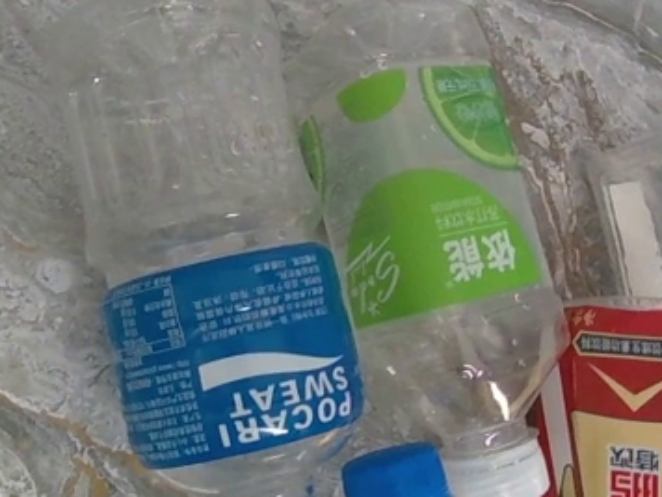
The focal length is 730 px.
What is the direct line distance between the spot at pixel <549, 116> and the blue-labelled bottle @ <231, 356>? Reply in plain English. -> 0.216 m
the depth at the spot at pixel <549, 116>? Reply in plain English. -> Looks like 0.326 m.
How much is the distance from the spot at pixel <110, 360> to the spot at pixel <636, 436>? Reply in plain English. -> Close to 0.164 m.
